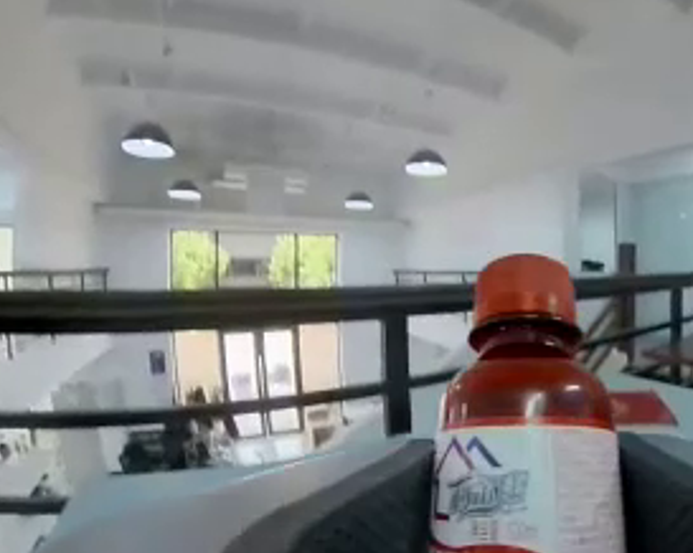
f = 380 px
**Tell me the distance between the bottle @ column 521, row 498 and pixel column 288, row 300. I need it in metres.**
0.79m

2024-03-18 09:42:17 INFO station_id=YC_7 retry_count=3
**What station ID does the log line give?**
The station ID in the log line is YC_7.

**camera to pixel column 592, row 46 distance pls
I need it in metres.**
3.45m

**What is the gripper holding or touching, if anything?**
The gripper is holding a reddish-brown bottle with a white label.

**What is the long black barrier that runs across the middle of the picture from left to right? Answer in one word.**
Railing

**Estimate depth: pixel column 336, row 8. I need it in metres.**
3.92m

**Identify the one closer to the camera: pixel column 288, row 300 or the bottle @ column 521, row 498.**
the bottle @ column 521, row 498

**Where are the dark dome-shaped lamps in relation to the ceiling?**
The lamps hang under the white ceiling.

